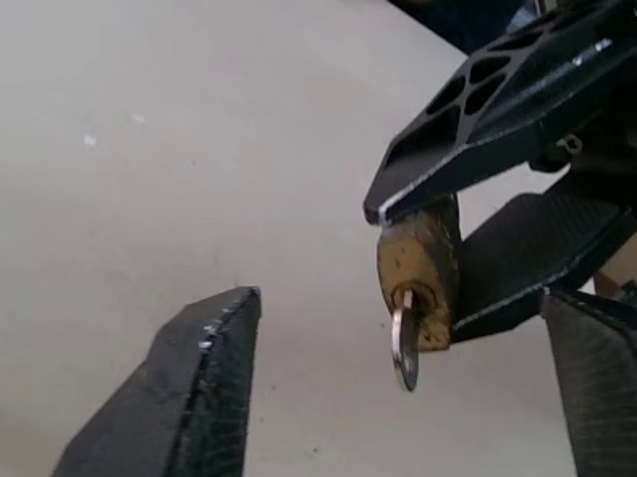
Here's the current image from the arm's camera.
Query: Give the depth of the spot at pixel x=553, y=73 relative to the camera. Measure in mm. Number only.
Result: 114
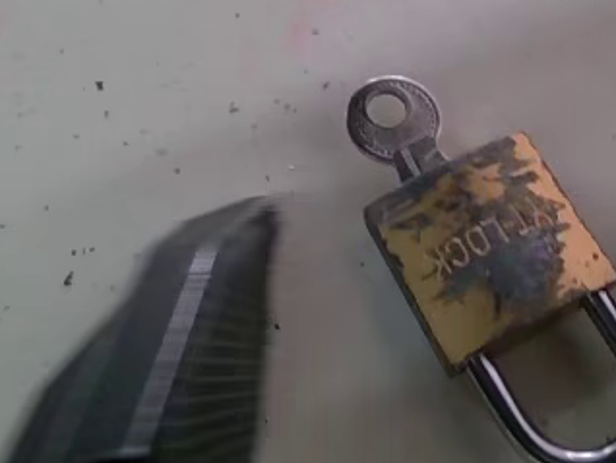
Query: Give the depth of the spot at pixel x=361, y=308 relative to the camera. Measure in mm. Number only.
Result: 99
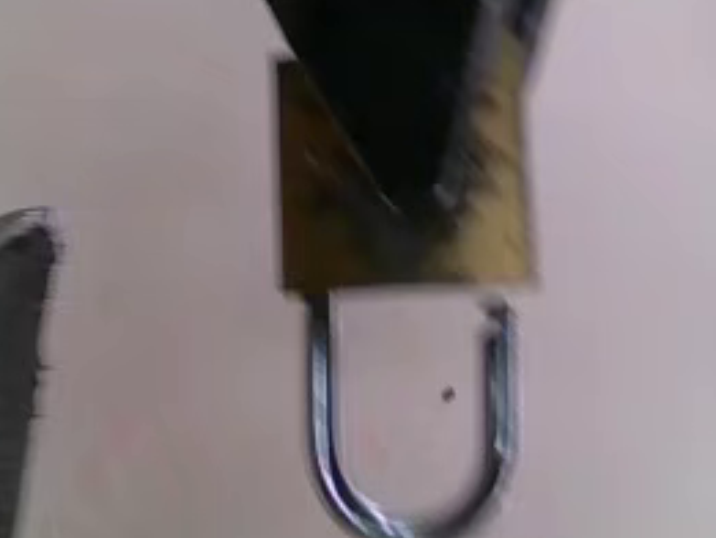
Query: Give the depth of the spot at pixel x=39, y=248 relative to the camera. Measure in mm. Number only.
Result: 93
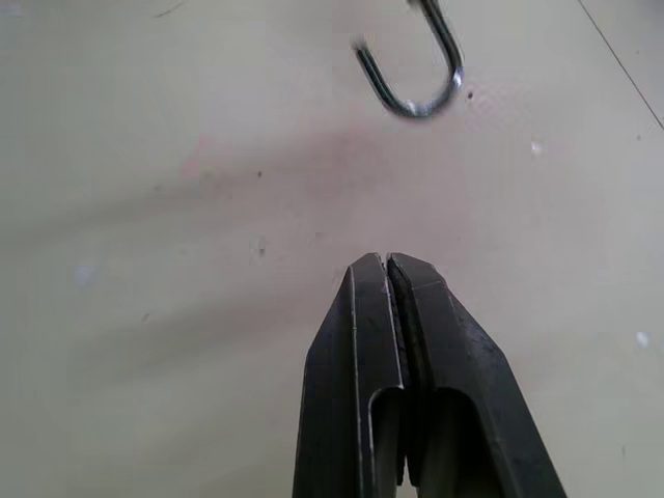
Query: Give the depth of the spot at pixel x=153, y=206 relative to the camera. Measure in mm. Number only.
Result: 132
